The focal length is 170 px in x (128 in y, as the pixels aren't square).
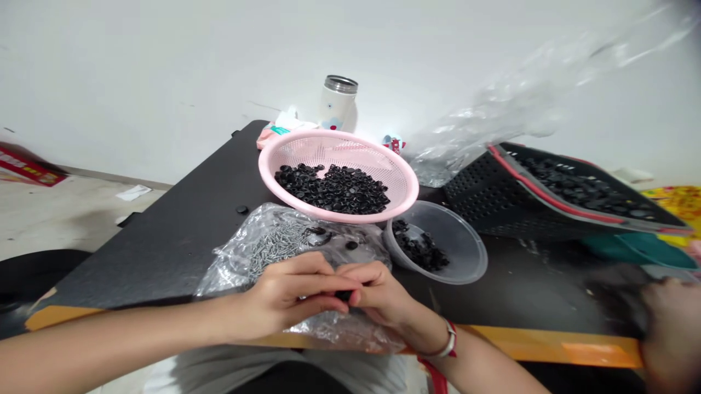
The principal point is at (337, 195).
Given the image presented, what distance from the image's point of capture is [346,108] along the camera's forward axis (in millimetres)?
391

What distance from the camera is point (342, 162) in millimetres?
443

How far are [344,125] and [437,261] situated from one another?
454 millimetres

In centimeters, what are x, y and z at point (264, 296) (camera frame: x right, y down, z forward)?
(-5.9, 10.8, 13.9)

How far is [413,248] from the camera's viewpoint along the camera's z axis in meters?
0.319

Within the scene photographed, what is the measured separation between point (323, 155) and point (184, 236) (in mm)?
361

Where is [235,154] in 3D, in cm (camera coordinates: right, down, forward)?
(-22.5, -12.1, 38.1)

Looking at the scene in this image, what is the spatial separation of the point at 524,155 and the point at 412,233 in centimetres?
37.8

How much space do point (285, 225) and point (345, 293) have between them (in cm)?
17.7

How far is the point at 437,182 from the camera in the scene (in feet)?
1.607

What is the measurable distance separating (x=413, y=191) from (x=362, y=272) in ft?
0.671

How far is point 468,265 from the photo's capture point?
0.273m

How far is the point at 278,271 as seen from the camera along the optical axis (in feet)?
0.513

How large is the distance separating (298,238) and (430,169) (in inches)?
18.36

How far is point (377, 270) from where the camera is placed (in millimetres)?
192

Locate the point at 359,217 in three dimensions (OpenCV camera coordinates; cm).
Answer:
(3.1, 4.1, 24.1)

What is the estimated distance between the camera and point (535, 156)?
16.31 inches

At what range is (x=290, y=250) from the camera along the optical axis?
10.55 inches
